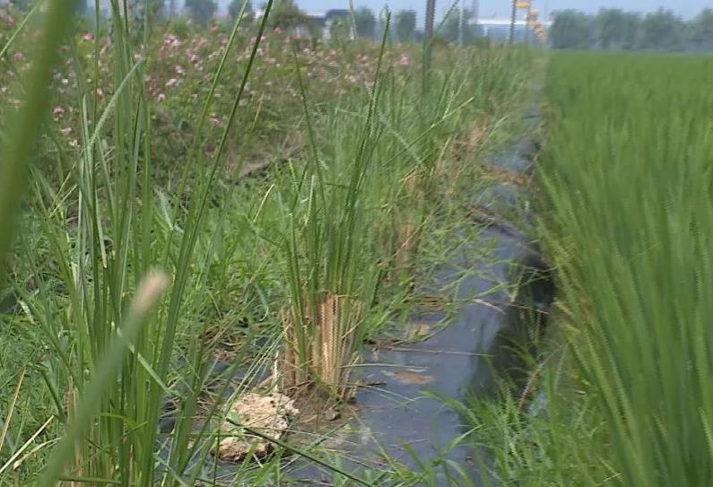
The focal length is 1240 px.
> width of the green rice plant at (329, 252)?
0.16 m
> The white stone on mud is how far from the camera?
1.91 m
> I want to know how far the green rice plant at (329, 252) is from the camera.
2.16 m
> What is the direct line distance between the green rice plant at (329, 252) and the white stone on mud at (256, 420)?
0.37 m
